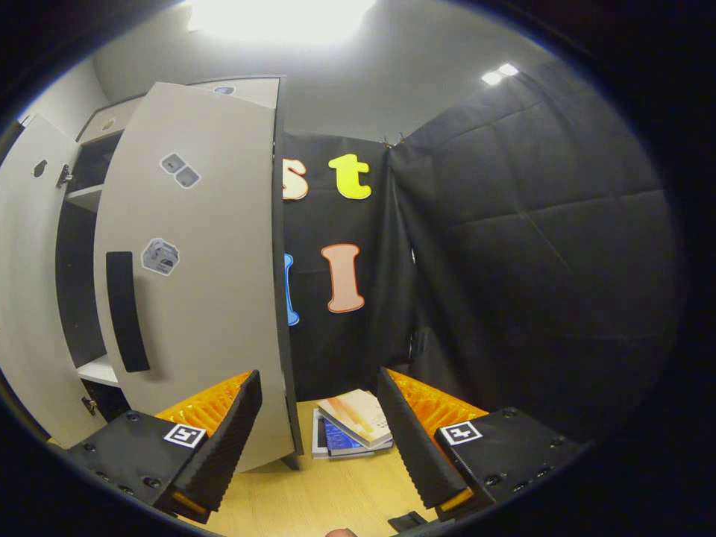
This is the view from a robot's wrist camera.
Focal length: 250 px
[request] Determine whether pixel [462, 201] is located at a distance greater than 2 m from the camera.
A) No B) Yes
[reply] A
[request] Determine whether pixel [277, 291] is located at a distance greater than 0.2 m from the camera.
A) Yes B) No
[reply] A
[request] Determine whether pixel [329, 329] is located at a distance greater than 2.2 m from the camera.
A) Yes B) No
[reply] B
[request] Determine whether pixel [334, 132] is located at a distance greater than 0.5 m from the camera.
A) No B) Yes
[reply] B
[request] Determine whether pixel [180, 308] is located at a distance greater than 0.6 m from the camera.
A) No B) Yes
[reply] A
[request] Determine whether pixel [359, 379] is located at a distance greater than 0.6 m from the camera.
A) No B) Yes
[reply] B
